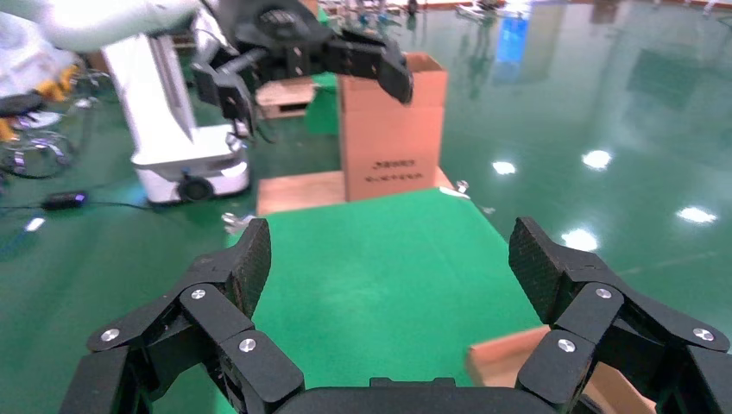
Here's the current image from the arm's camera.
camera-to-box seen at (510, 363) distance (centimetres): 57.6
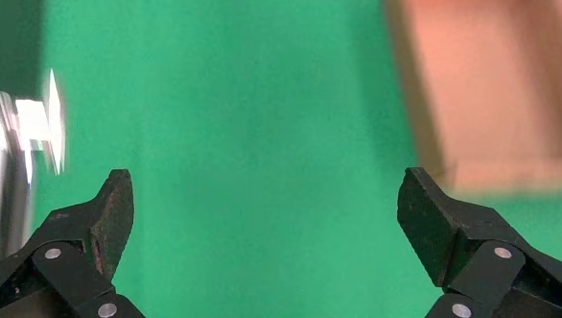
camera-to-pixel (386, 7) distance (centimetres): 45.6
